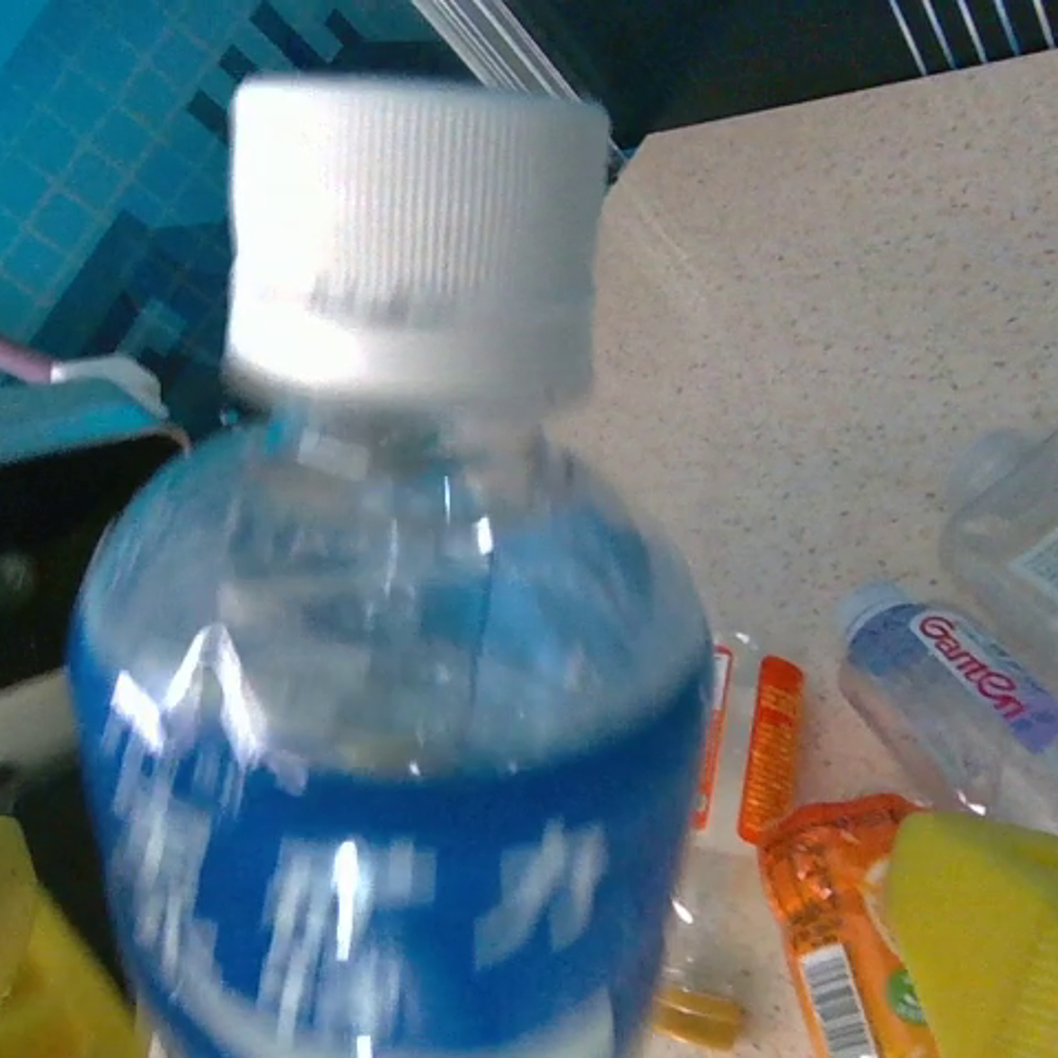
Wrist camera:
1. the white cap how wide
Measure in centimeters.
2.8 cm
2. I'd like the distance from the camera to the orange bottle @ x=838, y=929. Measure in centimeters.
27.0 cm
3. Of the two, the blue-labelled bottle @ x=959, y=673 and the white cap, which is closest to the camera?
The white cap
